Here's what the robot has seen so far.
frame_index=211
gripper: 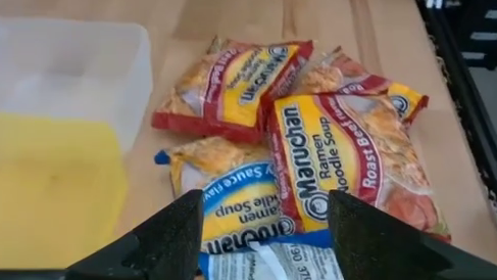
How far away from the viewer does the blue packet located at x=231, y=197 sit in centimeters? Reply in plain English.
I'd estimate 27.2 cm.
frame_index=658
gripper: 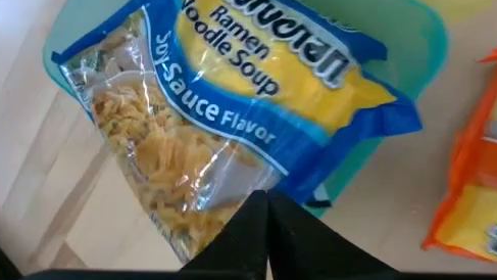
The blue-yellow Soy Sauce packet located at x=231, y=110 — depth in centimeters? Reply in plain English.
Depth: 14.6 cm.
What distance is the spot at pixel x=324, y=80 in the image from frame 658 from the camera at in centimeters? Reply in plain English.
13.9 cm from the camera.
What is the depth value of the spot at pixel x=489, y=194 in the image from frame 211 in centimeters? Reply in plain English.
Its depth is about 31.6 cm.
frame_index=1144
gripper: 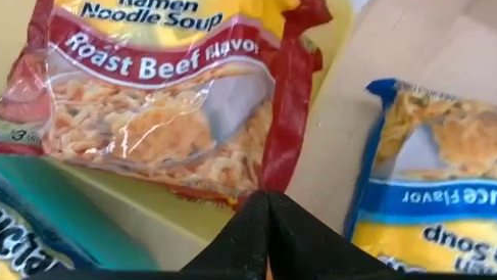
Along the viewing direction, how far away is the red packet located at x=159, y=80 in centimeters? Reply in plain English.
It's roughly 14.3 cm from the lens.
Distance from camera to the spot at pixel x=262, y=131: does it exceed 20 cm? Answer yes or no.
No.
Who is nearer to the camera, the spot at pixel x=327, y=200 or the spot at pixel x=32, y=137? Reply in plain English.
The closer one is the spot at pixel x=32, y=137.
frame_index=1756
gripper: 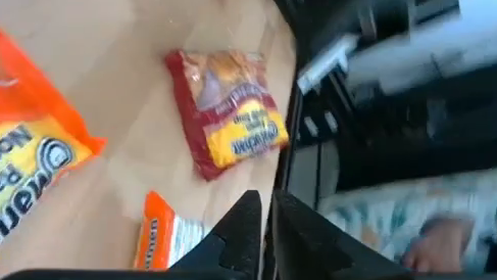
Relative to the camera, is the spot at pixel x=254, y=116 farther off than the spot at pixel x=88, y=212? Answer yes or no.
Yes.
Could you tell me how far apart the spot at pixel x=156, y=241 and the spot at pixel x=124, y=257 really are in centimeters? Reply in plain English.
I'd say 2.9 cm.
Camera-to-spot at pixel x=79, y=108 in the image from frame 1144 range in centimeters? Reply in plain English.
Close to 14.5 cm.
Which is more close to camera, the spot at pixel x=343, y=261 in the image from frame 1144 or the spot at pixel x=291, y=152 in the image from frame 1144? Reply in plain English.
Should be the spot at pixel x=343, y=261 in the image from frame 1144.
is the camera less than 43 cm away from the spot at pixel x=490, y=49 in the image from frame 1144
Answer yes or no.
Yes.
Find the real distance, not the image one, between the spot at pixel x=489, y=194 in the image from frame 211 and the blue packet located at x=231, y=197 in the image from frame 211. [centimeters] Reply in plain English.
I'd say 24.4 cm.
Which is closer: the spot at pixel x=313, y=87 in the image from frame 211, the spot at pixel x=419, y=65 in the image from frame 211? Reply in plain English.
The spot at pixel x=313, y=87 in the image from frame 211 is nearer.
